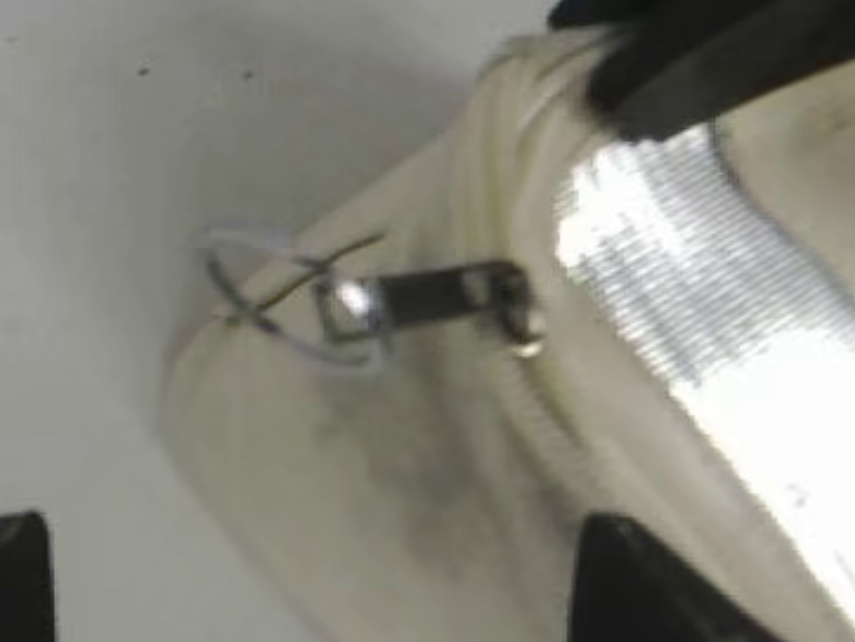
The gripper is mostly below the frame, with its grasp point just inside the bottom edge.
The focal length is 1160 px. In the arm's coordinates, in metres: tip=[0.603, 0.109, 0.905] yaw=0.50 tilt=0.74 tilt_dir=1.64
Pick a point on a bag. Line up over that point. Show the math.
Bag: at (478, 536)
Spot straight below the gripper: (51, 629)
Gap right in the image ≈ 0.054 m
Gap up in the image ≈ 0.015 m
Image right, in the arm's axes = (cos(yaw), sin(yaw)) = (cos(0.50), sin(0.50)) = (0.878, 0.479)
Image up, in the arm's axes = (-sin(yaw), cos(yaw)) = (-0.479, 0.878)
Move = gap right × image right + gap up × image up = 0.054 × (0.878, 0.479) + 0.015 × (-0.479, 0.878) = (0.040, 0.039) m
New position = tip + move = (0.603, 0.109) + (0.040, 0.039) = (0.643, 0.148) m
Length of the move = √(0.040² + 0.039²) = 0.056 m
Lined up already (within 0.02 m)? 0.056 ≥ 0.02, so no
